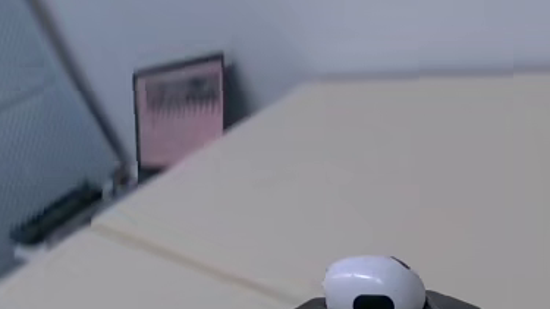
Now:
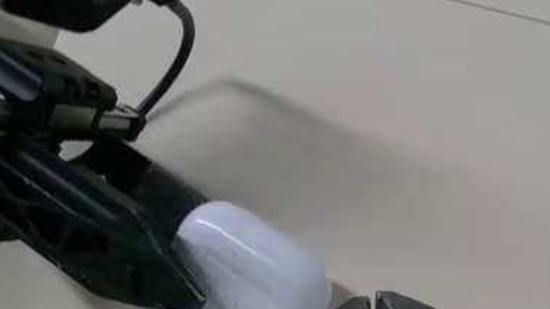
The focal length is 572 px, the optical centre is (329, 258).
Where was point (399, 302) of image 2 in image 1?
on the gripper
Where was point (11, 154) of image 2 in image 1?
out of view
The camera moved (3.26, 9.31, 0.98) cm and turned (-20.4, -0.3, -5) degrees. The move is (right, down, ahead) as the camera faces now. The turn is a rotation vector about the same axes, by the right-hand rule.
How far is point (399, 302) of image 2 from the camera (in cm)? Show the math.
In image 1: it moves with the camera, so can't triangulate
Estimated depth ~ 8.8 cm
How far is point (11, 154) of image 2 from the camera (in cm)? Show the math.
In image 1: out of view, so can't triangulate
Estimated depth ~ 16.2 cm
